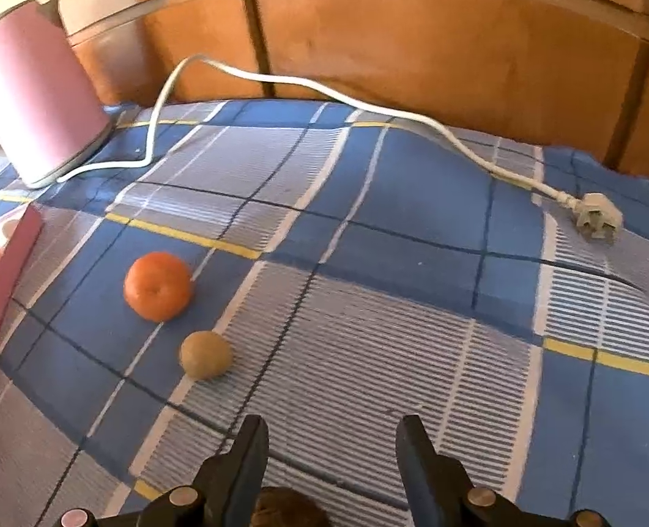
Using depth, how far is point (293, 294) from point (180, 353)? 7.3 centimeters
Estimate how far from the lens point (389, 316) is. 20.2 centimeters
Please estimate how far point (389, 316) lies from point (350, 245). 5.8 centimeters
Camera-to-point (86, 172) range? 36.1 centimeters
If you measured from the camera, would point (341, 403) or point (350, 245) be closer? point (341, 403)
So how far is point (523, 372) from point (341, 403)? 9.7 centimeters
